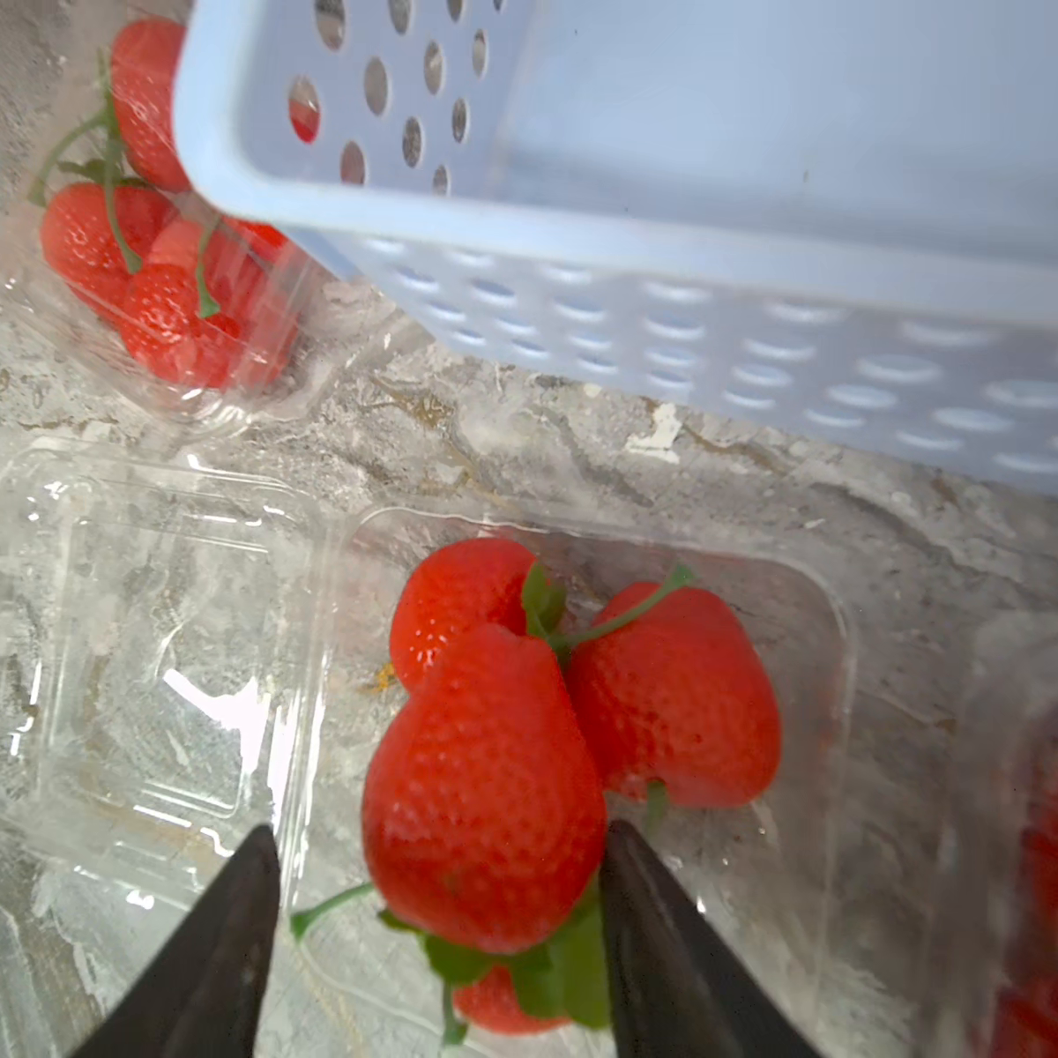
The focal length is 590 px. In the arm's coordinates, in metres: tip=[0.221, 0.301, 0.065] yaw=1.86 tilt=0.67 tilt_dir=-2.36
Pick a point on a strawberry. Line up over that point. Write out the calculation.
Strawberry: pixel (480, 787)
Spot straight below the gripper: (449, 860)
Error right in the picture ≈ 0.007 m
Error up in the picture ≈ 0.013 m
Picture right, in the arm's axes = (cos(yaw), sin(yaw)) = (cos(1.86), sin(1.86)) = (-0.285, 0.958)
Picture up, in the arm's axes = (-sin(yaw), cos(yaw)) = (-0.958, -0.285)
Move = error right * picture right + error up * picture up = 0.007 * (-0.285, 0.958) + 0.013 * (-0.958, -0.285) = (-0.014, 0.003) m
Goal = tip + move = (0.221, 0.301) + (-0.014, 0.003) = (0.207, 0.304) m
Distance to move = sqrt((-0.014)^2 + 0.003^2) = 0.014 m
Lined up already (within 0.02 m)? 0.014 < 0.02, so yes
